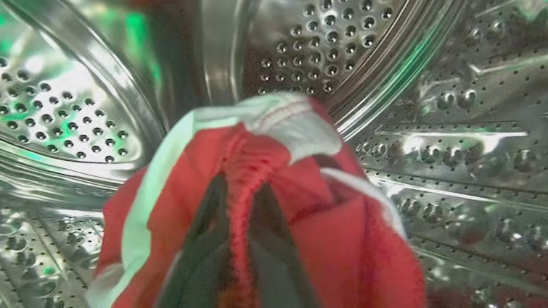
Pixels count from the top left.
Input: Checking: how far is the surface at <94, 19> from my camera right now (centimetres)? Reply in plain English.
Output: It's about 27.8 cm away.
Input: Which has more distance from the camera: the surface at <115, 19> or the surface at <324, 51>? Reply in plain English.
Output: It would be the surface at <324, 51>.
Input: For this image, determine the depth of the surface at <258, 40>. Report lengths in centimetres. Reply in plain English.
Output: The depth is 31.8 cm.
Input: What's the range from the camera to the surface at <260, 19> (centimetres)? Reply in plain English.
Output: Maybe 30.7 cm.
